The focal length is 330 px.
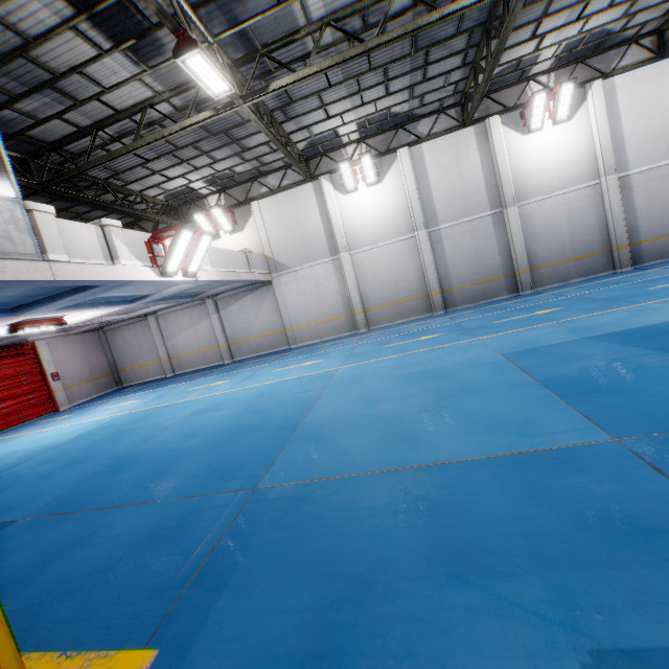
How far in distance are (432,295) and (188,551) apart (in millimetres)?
15007

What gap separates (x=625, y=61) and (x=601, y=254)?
776 centimetres

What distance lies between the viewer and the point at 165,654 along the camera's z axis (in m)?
2.29

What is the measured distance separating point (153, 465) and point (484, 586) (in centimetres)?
570

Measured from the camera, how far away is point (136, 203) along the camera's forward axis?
16781 mm

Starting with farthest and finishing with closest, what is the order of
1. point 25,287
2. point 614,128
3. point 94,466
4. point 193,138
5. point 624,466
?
point 614,128 → point 193,138 → point 25,287 → point 94,466 → point 624,466

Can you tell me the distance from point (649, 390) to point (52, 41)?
510 inches

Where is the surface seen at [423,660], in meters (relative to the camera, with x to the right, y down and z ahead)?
(0.50, 1.81, 1.86)

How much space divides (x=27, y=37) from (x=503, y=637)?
40.4ft

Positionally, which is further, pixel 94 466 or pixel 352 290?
pixel 352 290

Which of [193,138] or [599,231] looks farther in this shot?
[599,231]

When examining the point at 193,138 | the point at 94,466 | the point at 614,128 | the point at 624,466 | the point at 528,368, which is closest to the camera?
the point at 624,466

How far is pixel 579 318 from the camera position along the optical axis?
8523 millimetres

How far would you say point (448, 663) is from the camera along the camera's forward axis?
182cm

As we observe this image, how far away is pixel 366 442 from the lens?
15.4 feet

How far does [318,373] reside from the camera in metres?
10.0

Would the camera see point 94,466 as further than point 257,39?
No

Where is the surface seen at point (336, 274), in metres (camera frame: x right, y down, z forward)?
(0.08, -3.11, 17.33)

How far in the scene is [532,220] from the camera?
15250mm

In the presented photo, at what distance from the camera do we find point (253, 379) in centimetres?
1180

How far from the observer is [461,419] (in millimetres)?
4633

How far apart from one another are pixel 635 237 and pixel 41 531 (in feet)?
68.9

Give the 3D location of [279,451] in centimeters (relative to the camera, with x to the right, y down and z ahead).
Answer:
(-85, 180, 517)
